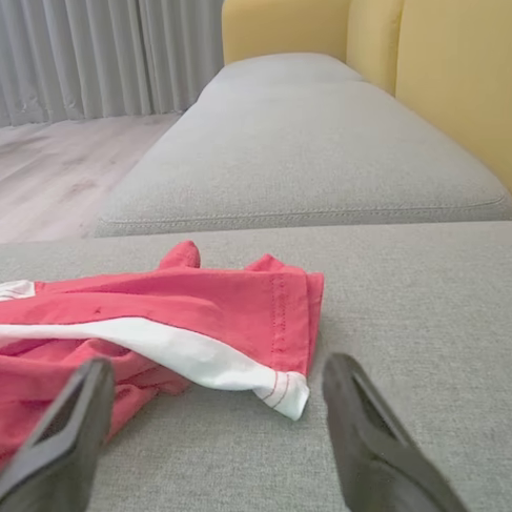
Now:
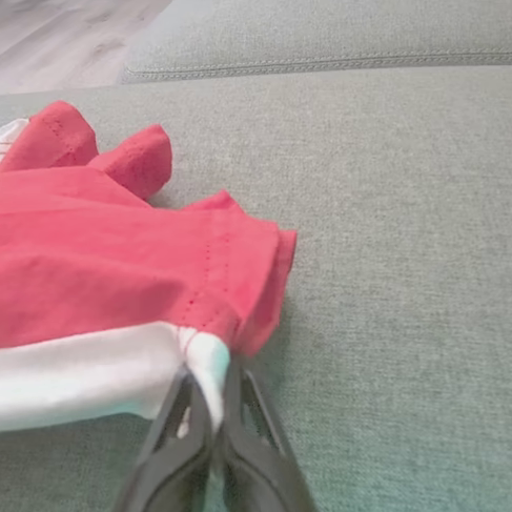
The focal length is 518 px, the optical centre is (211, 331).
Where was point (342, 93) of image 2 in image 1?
[267, 251]
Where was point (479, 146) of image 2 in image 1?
[362, 294]
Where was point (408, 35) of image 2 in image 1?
[328, 196]
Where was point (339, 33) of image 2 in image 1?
[273, 194]
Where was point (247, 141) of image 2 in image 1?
hidden
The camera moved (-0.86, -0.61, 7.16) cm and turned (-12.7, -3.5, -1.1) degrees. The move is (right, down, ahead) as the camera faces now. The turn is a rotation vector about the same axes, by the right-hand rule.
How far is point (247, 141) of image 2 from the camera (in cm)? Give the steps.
Match in image 1: hidden, so can't triangulate
Estimated depth ≈ 26.5 cm
